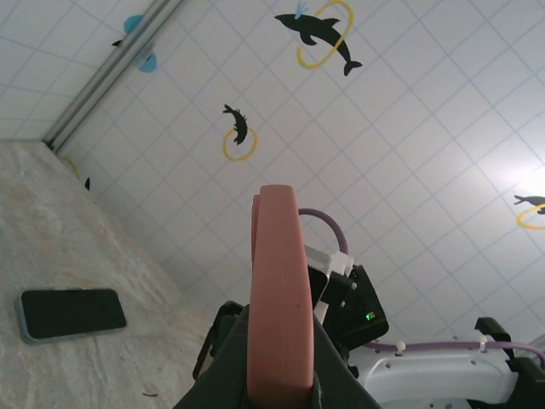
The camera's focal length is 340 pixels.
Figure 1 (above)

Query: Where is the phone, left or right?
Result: left
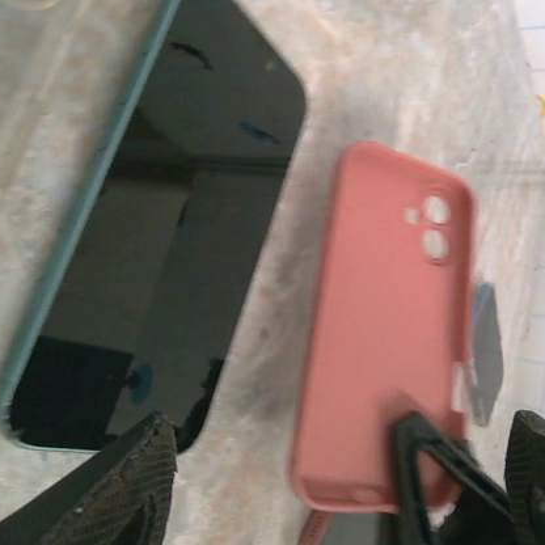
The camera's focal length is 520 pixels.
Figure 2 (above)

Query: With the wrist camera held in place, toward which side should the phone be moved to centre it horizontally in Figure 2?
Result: right
